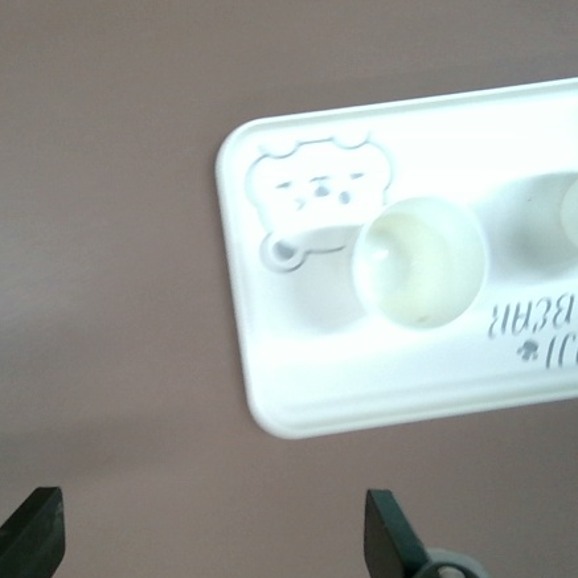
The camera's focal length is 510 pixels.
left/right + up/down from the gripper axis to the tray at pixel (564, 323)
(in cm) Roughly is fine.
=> Go 24 centimetres to the right and 4 centimetres up.
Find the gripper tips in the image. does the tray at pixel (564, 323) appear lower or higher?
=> The tray at pixel (564, 323) is higher in the image.
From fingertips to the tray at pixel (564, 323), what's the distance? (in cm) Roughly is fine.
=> Estimated at 33 centimetres.
